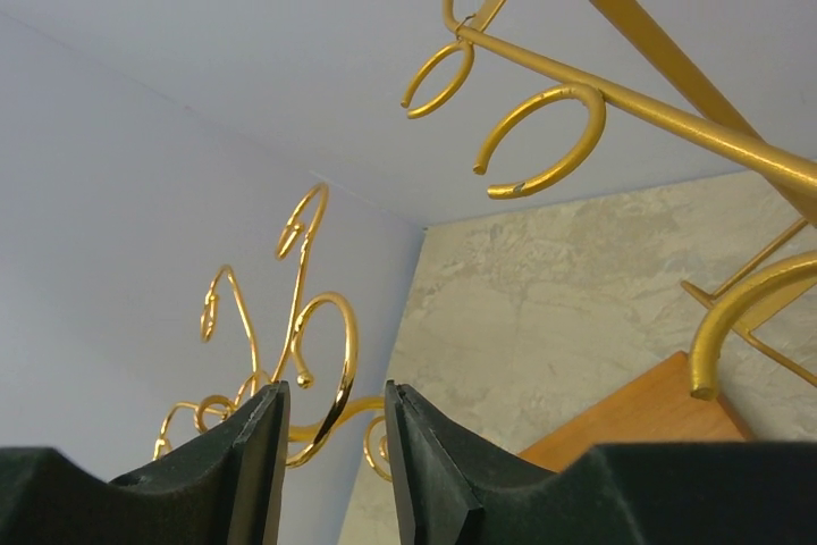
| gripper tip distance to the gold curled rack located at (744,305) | 10.1 centimetres |
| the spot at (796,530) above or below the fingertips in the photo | below |
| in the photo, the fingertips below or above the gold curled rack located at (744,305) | below |
